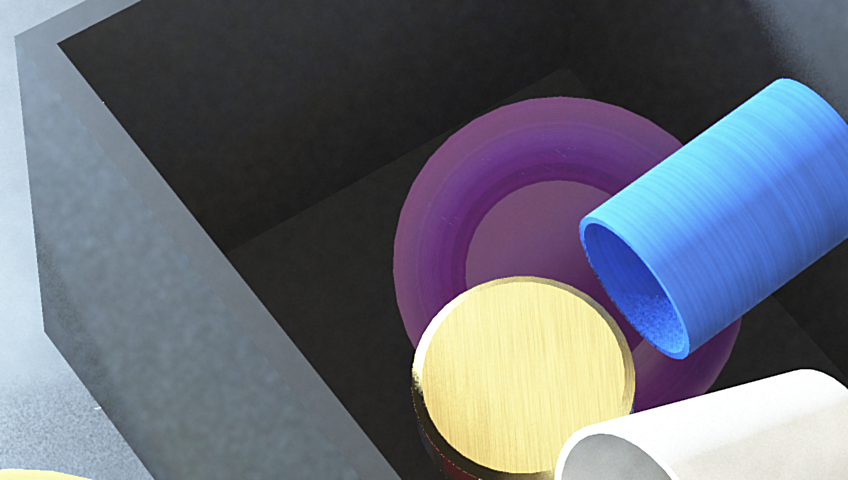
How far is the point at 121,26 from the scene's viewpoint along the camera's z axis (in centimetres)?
116.9

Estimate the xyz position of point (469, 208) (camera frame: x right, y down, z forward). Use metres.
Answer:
(0.019, -0.013, 1.255)

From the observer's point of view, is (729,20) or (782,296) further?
(782,296)

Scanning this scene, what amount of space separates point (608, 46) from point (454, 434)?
32.7 centimetres

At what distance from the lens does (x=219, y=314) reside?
1.099 metres

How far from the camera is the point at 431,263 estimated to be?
124.2 cm

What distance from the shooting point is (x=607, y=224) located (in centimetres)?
116.3

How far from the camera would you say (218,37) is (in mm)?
1219

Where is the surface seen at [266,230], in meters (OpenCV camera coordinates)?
(-0.073, -0.004, 1.367)

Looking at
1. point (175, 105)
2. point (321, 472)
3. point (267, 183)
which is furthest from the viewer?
point (267, 183)

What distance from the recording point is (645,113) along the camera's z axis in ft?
4.538

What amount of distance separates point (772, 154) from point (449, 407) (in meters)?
0.170

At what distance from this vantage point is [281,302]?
1.346 meters

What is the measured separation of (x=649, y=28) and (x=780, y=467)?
335 mm

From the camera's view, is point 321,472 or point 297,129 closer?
point 321,472

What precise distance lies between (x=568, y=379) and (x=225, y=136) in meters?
0.239

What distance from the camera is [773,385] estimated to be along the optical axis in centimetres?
109.2
